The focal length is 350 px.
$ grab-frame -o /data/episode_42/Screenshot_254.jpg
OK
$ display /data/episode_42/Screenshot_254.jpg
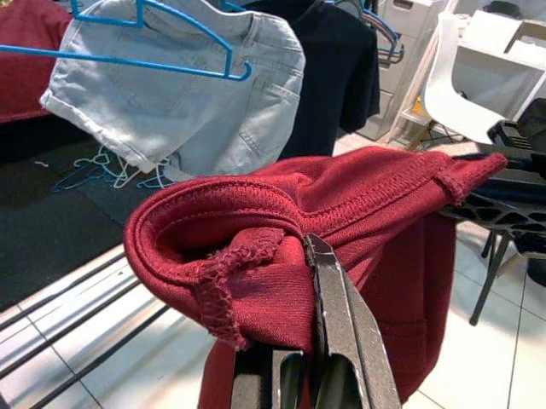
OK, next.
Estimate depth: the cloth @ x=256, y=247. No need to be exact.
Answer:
8 centimetres.
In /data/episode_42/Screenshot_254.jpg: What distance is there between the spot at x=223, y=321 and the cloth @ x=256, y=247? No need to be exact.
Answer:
2 centimetres.
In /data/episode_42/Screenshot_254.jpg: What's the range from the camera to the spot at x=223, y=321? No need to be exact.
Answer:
6 centimetres.
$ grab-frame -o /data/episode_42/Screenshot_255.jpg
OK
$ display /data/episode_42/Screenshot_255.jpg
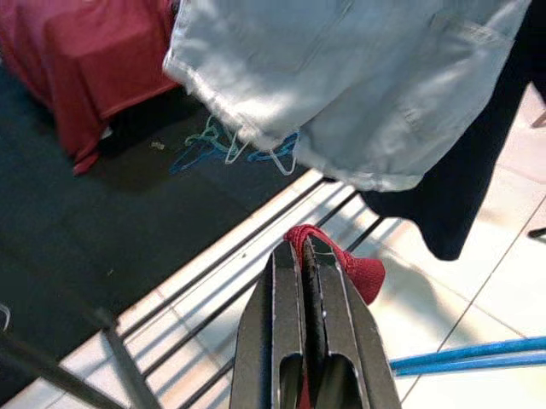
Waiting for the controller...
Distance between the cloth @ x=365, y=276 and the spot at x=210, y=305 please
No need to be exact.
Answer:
89 centimetres.
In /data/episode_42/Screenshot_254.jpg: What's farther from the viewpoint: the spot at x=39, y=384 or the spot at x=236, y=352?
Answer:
The spot at x=39, y=384.
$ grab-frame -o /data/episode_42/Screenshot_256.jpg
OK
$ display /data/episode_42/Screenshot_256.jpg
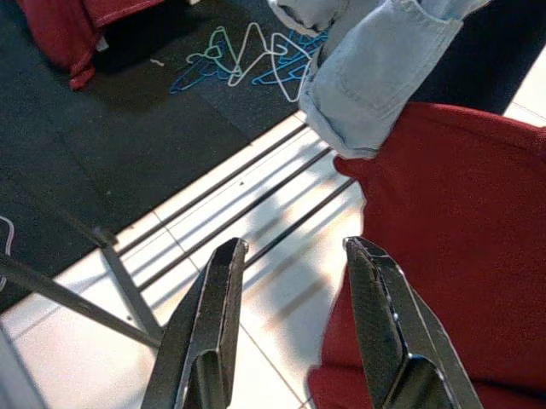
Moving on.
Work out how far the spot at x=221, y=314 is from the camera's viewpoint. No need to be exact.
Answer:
8 centimetres.
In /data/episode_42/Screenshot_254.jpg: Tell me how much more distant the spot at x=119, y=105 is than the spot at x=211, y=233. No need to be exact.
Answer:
43 centimetres.
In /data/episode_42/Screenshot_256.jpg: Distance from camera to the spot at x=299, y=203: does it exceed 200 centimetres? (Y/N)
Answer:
N.
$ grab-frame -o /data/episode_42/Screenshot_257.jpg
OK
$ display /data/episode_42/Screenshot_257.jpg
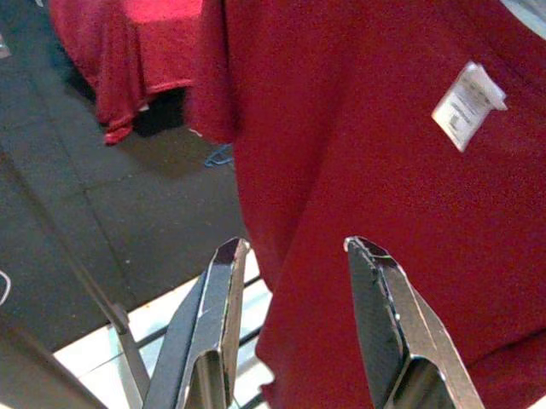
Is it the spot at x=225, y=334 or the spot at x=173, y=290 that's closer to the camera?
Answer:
The spot at x=225, y=334.
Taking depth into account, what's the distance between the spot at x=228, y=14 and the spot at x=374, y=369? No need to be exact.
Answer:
33 centimetres.
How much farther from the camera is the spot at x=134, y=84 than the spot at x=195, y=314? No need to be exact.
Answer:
111 centimetres.
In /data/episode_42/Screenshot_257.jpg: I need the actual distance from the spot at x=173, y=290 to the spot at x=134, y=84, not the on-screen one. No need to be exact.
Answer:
73 centimetres.
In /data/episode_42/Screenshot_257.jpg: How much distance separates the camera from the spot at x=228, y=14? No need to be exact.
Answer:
33 centimetres.
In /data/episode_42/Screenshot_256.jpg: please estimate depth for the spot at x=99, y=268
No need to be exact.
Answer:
93 centimetres.
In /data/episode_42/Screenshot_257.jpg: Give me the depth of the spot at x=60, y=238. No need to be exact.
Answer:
55 centimetres.
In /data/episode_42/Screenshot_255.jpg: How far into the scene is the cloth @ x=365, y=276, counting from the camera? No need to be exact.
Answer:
11 centimetres.
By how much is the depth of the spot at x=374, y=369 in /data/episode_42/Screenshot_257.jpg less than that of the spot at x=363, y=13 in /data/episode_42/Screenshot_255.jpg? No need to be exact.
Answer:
28 centimetres.
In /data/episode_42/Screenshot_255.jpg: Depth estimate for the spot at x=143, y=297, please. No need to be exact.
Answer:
98 centimetres.
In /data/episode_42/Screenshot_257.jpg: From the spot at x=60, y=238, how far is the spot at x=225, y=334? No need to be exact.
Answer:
58 centimetres.
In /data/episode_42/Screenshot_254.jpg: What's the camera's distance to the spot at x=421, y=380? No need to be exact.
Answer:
17 centimetres.
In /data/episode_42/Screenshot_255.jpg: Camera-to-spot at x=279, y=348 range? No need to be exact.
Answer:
7 centimetres.
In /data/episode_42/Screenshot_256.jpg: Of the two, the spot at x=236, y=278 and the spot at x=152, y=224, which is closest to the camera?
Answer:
The spot at x=236, y=278.
